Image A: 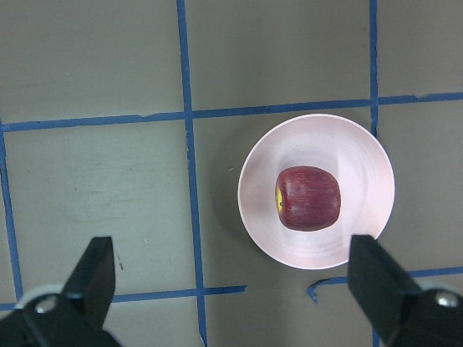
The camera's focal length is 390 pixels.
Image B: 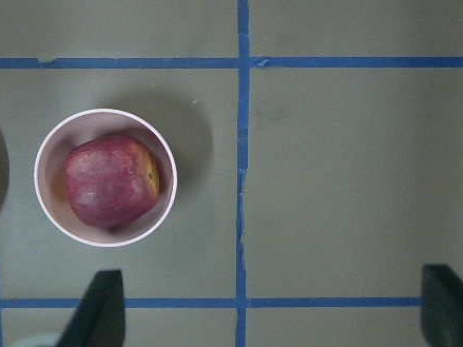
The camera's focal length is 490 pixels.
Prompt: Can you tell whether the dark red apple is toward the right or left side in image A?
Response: right

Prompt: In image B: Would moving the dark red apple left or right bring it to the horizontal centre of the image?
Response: right

